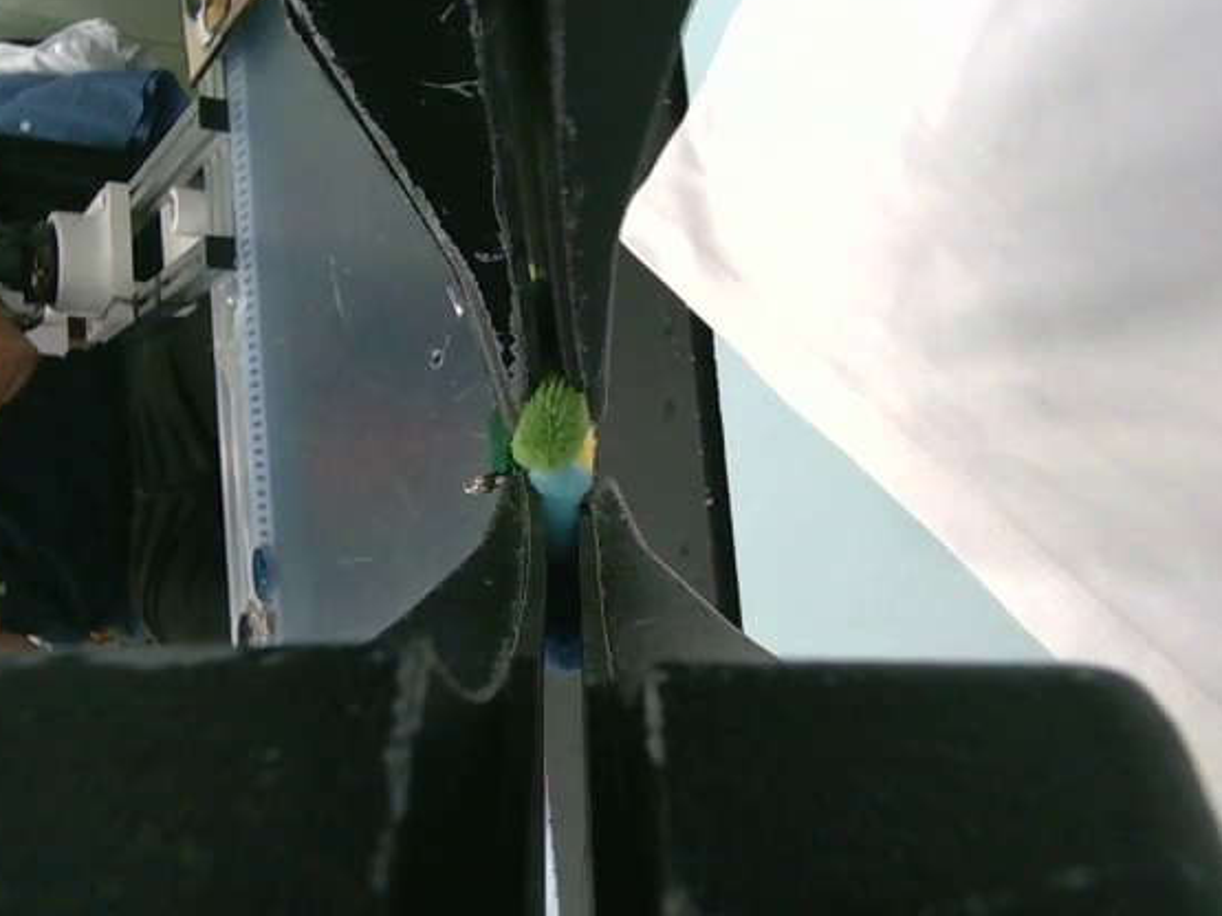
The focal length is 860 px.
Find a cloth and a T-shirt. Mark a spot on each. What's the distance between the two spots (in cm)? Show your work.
Cloth: pixel (104, 111), depth ≈ 134.3 cm
T-shirt: pixel (29, 509), depth ≈ 87.0 cm
Gap across the image ≈ 59.3 cm
Depth gap = 134.3 − 87.0 = 47.3 cm
Total distance = √(gap across the image² + depth gap²) = √(59.3² + 47.3²) = 75.9 cm
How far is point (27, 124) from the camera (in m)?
1.31
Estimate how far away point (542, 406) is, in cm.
13.1
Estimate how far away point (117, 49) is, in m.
1.36
